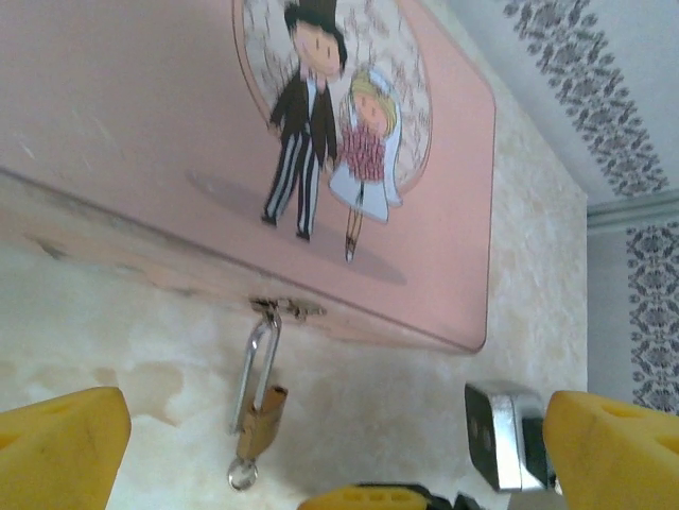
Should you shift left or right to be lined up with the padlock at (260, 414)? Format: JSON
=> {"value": "left"}
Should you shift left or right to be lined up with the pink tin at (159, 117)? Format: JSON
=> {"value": "left"}
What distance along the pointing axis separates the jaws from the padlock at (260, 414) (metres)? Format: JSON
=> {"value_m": 0.074}
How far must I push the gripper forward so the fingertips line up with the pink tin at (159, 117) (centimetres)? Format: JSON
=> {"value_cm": 5.4}
